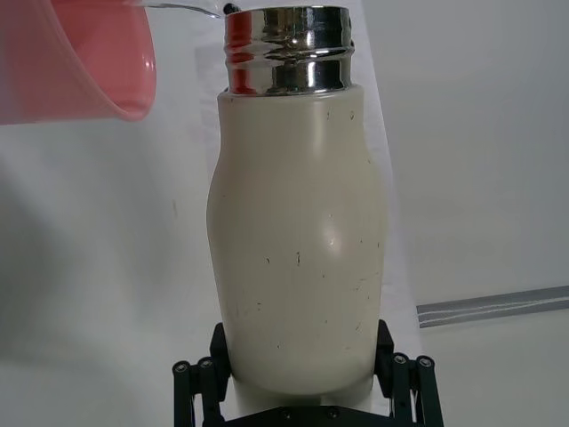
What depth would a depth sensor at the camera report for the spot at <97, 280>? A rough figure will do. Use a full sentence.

The camera sees the spot at <97, 280> at a depth of 9 inches.

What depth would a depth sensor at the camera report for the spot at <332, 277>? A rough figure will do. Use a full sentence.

The camera sees the spot at <332, 277> at a depth of 5 inches.

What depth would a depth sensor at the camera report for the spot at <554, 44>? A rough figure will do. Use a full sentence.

The camera sees the spot at <554, 44> at a depth of 30 inches.

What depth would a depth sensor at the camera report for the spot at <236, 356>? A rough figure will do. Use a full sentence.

The camera sees the spot at <236, 356> at a depth of 6 inches.

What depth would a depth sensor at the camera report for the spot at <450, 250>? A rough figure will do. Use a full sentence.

The camera sees the spot at <450, 250> at a depth of 31 inches.

